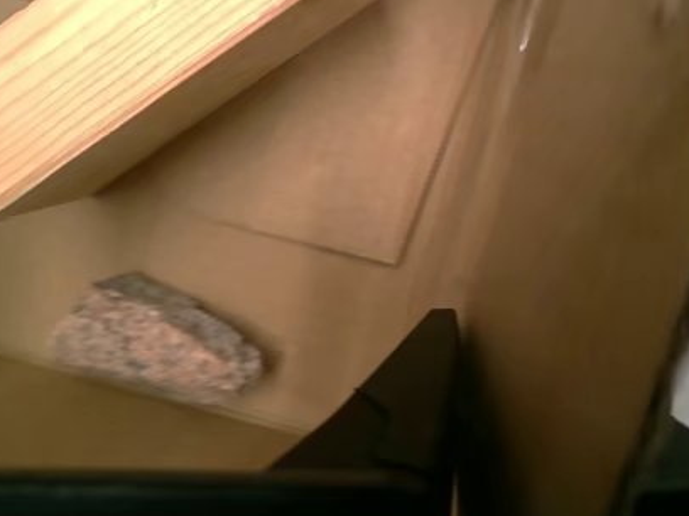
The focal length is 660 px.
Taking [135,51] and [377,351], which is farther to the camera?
[377,351]

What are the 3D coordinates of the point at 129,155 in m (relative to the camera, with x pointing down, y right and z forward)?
(-0.031, -0.064, 0.201)

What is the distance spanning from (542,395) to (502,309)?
0.070ft

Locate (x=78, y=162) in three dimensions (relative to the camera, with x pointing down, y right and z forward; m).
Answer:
(-0.025, -0.069, 0.178)

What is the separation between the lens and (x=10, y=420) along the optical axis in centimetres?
20.3

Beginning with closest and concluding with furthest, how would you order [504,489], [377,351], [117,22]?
1. [504,489]
2. [117,22]
3. [377,351]

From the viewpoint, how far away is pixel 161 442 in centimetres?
20.7

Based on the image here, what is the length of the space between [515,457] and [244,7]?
5.11 inches

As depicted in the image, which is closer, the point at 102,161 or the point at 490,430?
the point at 490,430

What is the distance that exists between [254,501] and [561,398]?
0.127 feet

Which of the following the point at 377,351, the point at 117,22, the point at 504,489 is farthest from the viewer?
the point at 377,351

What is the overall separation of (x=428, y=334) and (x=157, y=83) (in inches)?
4.32

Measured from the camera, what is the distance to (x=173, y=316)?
0.720ft

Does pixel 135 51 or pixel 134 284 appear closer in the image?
pixel 135 51

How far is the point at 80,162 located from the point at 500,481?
144mm

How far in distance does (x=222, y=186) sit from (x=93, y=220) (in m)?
0.044

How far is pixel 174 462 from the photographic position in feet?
0.663

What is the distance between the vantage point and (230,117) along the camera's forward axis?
0.212 meters

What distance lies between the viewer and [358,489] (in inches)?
1.37

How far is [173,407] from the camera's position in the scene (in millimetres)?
222

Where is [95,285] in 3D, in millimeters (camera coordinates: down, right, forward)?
(9, -79, 220)

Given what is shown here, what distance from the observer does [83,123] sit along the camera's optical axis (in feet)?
0.556

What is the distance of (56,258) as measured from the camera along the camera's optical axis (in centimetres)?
22.3
